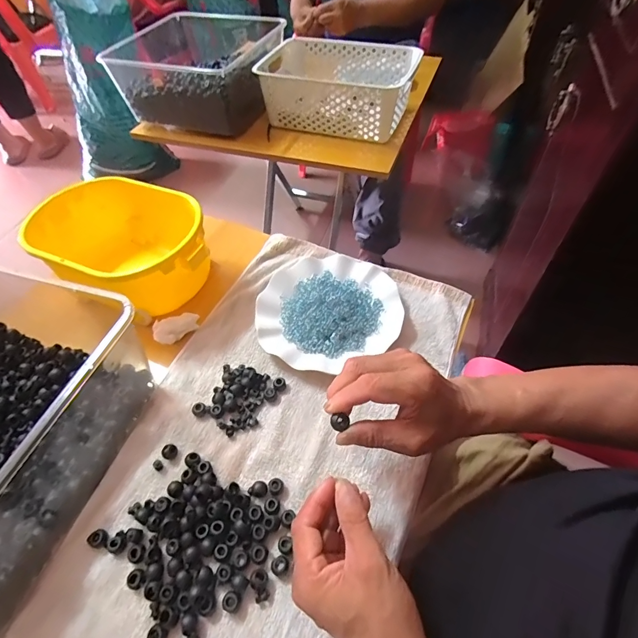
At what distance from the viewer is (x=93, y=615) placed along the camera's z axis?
32.4 cm

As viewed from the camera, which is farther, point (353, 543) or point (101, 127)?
point (101, 127)

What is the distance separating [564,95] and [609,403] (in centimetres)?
60.8

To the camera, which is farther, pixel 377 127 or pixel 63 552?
pixel 377 127

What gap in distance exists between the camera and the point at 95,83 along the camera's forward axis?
128.6 centimetres

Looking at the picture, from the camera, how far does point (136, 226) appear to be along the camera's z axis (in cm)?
59.1

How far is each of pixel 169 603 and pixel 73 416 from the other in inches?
8.75

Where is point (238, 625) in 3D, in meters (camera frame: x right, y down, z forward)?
(-0.067, 0.254, 0.315)

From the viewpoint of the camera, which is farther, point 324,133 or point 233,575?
point 324,133

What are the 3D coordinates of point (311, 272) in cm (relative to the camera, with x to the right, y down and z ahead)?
(-1.1, -6.5, 53.5)

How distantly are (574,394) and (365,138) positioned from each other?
0.636 meters

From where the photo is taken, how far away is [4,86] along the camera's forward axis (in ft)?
5.315

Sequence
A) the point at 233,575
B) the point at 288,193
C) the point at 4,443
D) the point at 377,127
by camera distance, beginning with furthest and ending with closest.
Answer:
1. the point at 288,193
2. the point at 377,127
3. the point at 4,443
4. the point at 233,575

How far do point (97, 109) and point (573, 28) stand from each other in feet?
4.780

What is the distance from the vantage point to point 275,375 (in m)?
0.456

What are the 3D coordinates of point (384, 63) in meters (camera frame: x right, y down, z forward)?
(0.143, -0.557, 0.831)

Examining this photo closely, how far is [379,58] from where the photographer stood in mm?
823

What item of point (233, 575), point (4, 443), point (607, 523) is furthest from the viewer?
point (4, 443)

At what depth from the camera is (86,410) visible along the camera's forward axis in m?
0.432

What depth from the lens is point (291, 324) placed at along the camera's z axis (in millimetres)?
480

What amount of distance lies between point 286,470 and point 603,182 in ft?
2.022

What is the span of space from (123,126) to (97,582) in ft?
4.917

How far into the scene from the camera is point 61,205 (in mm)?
536
